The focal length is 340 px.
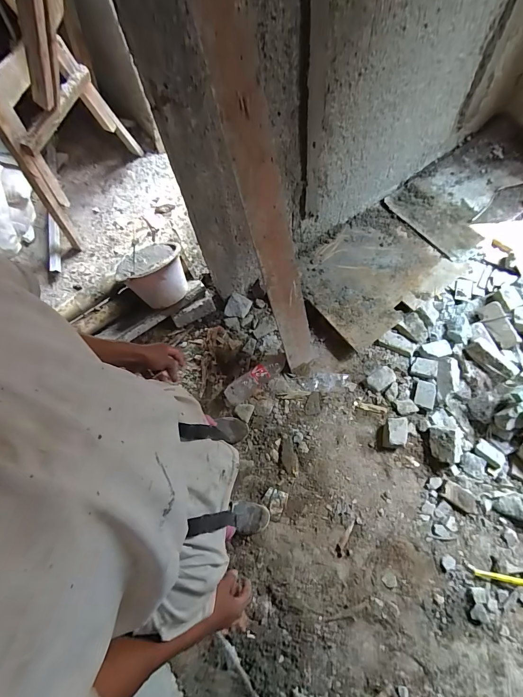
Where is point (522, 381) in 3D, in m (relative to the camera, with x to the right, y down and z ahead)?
(1.093, 0.140, 1.436)

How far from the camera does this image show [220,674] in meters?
1.14

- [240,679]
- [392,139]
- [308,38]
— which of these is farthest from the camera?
[392,139]

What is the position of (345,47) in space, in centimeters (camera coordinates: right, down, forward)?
(25.5, -91.9, 104.7)

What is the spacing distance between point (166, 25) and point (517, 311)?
1.68 meters

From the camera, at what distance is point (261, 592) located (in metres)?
1.25

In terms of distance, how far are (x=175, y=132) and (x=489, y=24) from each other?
4.750 feet

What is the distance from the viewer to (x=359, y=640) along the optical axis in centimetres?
117.2

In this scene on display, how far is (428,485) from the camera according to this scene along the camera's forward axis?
4.453 feet

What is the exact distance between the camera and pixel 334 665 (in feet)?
3.79

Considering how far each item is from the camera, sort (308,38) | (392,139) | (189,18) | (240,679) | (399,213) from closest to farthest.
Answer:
(189,18)
(308,38)
(240,679)
(392,139)
(399,213)

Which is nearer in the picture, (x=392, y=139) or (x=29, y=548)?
(x=29, y=548)

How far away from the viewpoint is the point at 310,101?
1.11 meters

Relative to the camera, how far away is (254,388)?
1500mm

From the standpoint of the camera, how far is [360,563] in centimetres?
123.6

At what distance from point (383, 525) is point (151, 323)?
49.76 inches

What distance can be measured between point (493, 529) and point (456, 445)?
1.031ft

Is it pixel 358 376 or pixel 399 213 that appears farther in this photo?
pixel 399 213

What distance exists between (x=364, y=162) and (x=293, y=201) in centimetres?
41.8

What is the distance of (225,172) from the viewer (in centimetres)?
109.2

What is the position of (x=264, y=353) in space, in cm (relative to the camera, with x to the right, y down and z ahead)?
(1.2, 2.3, 158.1)

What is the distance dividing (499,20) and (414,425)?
1700 mm

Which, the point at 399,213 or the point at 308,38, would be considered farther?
the point at 399,213
